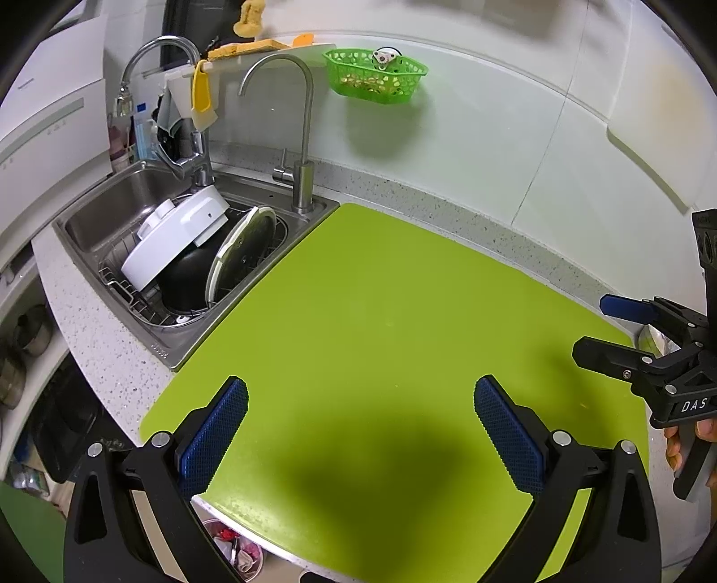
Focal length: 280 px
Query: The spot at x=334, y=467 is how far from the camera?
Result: 211 mm
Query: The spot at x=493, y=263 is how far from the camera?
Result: 448 mm
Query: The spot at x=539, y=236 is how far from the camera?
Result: 418 mm
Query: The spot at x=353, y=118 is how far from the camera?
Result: 419 mm
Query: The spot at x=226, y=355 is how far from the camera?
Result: 263 mm
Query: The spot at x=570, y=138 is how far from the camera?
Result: 281 mm
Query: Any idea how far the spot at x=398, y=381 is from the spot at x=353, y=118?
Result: 444 mm
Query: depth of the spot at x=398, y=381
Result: 278 mm
